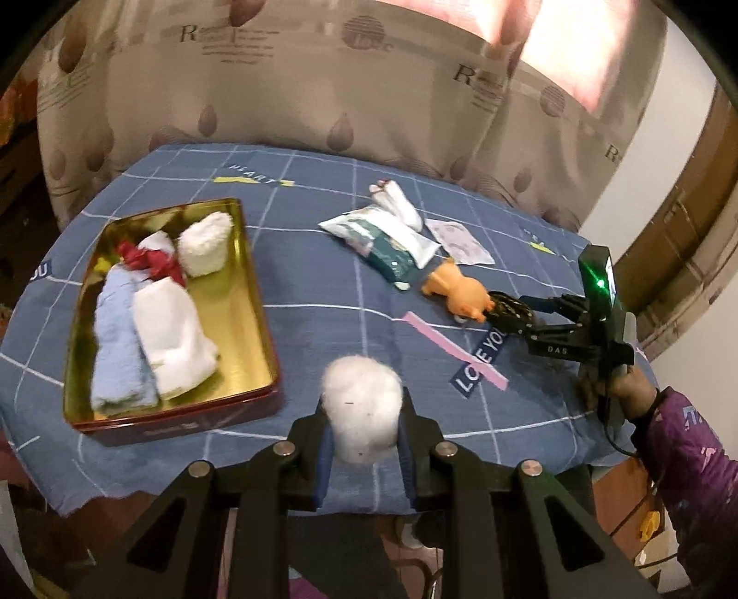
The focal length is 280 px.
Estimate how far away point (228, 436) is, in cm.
17.9
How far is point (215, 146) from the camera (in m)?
0.45
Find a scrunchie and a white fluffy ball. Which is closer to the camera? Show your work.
Scrunchie: pixel (510, 310), depth: about 31.8 cm
White fluffy ball: pixel (362, 406), depth: about 10.3 cm
Compare the depths: 10.3 < 31.8
Answer: white fluffy ball
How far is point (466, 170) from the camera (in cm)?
54.3
